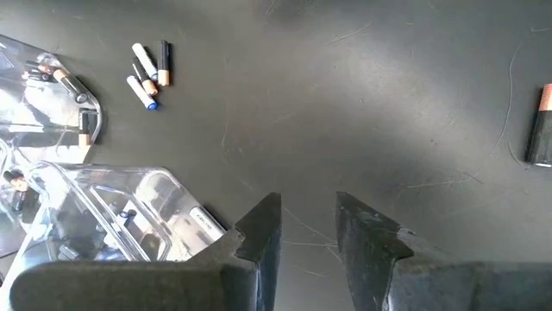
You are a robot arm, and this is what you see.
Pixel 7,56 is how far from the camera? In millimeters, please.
362 mm
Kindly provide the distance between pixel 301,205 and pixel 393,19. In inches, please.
6.3 in
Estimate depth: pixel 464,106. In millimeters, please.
190 mm
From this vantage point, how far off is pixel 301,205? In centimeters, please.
24.0 cm
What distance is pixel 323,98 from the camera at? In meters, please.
0.227 m
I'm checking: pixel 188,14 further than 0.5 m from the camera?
No
